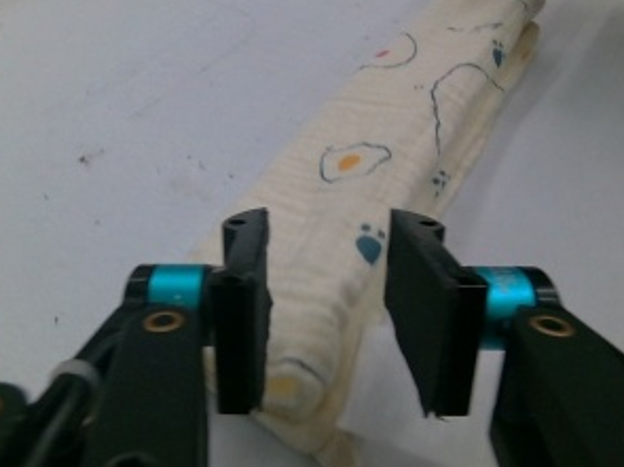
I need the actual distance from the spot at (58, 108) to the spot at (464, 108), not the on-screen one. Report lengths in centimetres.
approximately 21.6 centimetres
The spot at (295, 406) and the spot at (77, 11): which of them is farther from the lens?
the spot at (77, 11)
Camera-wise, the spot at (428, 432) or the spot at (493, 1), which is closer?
the spot at (428, 432)
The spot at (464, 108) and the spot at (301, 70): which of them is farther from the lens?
the spot at (301, 70)
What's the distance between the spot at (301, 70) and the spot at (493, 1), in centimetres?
approximately 12.4 centimetres
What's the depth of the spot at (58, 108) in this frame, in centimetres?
approximately 24.6 centimetres
